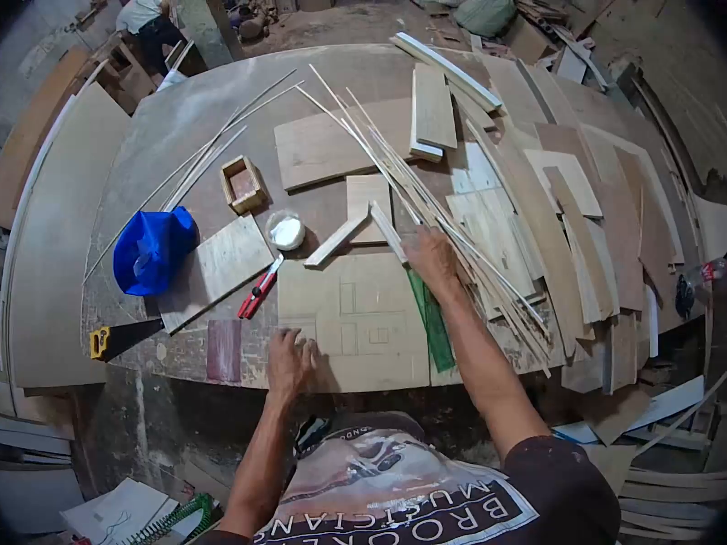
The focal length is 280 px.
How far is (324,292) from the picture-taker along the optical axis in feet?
2.046

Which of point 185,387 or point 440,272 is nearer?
point 440,272

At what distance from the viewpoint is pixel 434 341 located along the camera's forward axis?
604mm

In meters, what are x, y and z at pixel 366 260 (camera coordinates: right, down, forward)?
(0.008, -0.028, 0.636)

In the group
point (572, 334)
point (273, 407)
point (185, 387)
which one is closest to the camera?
point (273, 407)

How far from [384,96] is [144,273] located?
34.48 inches

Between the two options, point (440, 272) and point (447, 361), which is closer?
point (440, 272)

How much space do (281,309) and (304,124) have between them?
51.4 centimetres

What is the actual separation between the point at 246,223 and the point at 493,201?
64.3 cm

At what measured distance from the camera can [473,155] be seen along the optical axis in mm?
711

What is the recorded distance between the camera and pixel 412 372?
0.585 meters

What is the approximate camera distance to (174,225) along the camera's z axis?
58.4 cm

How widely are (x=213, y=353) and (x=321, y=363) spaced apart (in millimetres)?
281

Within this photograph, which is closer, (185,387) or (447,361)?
(447,361)

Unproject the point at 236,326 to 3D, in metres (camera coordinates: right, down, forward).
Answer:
(-0.307, 0.130, 0.620)

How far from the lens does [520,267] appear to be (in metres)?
0.596

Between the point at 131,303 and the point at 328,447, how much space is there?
0.711 m

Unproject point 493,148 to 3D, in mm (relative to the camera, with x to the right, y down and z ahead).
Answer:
(377, -361, 692)

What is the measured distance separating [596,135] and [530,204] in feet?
1.980

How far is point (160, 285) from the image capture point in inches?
21.48

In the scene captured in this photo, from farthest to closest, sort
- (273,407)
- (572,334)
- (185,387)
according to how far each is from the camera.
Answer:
1. (185,387)
2. (572,334)
3. (273,407)

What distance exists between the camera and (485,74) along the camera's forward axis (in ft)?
2.602

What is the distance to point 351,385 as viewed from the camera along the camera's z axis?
576 millimetres
